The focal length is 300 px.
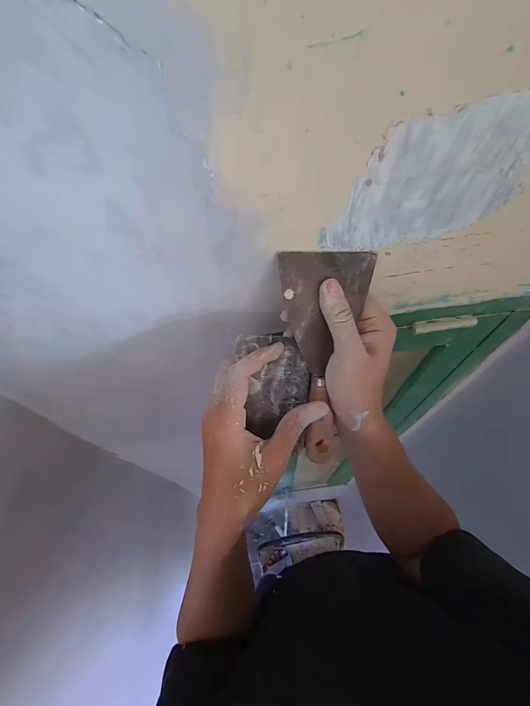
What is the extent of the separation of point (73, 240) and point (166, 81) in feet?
0.387

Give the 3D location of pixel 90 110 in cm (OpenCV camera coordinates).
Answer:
(-8.8, -12.2, 15.1)

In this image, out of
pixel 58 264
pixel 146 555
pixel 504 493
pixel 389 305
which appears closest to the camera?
pixel 58 264

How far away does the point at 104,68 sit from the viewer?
5.49 inches

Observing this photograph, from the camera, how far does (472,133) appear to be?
191 millimetres

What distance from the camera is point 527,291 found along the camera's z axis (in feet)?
1.117

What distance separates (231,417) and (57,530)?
436 millimetres

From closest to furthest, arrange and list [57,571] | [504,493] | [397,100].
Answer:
[397,100] → [504,493] → [57,571]

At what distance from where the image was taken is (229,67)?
0.478ft

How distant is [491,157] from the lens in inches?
8.10

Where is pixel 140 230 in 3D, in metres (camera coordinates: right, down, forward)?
(-0.086, -0.085, 0.208)

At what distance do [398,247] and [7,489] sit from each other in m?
0.549

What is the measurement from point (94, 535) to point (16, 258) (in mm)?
503

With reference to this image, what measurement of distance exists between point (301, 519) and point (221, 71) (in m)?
2.348

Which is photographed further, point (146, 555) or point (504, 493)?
point (146, 555)

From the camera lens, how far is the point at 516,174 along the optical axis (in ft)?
0.716

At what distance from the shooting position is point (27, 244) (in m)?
0.207

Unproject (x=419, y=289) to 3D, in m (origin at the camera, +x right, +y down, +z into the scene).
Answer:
(0.160, -0.066, 0.313)

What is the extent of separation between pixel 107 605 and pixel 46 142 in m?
0.657

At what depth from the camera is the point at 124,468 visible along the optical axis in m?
0.579

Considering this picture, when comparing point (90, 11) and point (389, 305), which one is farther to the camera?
point (389, 305)

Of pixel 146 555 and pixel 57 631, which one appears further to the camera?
pixel 146 555

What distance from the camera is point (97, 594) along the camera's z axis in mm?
501
